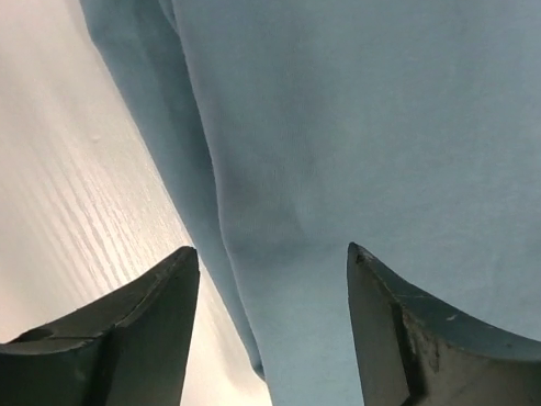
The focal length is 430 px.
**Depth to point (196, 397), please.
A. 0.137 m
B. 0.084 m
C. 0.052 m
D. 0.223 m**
D. 0.223 m

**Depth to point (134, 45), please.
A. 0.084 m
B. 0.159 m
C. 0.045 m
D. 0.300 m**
B. 0.159 m

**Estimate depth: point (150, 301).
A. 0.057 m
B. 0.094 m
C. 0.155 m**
B. 0.094 m

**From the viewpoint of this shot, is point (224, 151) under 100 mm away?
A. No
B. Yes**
A. No

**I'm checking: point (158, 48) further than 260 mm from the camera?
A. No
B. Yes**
A. No

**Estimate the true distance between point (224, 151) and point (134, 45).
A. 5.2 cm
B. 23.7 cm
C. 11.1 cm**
A. 5.2 cm

